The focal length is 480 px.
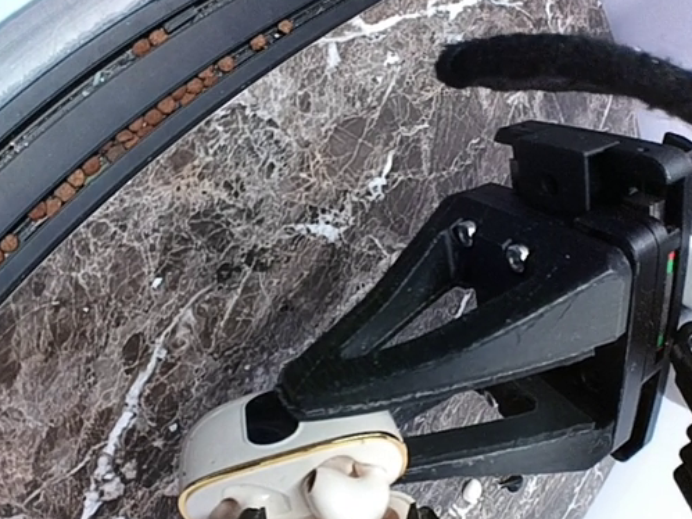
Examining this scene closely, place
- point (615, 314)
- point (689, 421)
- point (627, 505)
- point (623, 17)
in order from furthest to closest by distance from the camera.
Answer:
point (689, 421), point (627, 505), point (623, 17), point (615, 314)

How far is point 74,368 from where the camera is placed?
0.18 m

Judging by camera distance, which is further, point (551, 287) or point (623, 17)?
point (623, 17)

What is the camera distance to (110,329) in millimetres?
186

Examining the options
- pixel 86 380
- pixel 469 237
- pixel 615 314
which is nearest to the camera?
pixel 615 314

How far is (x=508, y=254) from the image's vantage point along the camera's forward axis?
0.363 ft

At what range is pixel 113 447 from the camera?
0.19 metres

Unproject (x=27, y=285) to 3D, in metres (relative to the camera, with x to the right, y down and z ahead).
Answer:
(-0.129, 0.009, 0.163)

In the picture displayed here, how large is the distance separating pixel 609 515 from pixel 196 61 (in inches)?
30.61

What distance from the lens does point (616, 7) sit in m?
0.41

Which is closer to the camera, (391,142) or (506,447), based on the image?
(506,447)

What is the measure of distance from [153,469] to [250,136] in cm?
16.7

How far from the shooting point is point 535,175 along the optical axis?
4.72 inches

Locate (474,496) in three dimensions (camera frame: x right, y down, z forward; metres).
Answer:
(0.113, 0.202, 0.364)

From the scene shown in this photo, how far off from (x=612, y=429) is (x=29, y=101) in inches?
9.10

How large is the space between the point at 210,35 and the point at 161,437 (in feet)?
0.62

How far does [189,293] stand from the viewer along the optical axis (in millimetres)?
206

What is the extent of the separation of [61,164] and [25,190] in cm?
1.8

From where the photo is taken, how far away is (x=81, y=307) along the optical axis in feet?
0.58

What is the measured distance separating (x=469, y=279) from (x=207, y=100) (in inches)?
5.59

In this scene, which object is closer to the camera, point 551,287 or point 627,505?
point 551,287

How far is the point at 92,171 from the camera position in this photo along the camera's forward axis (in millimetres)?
180

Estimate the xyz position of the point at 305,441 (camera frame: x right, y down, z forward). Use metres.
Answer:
(-0.008, 0.038, 0.094)
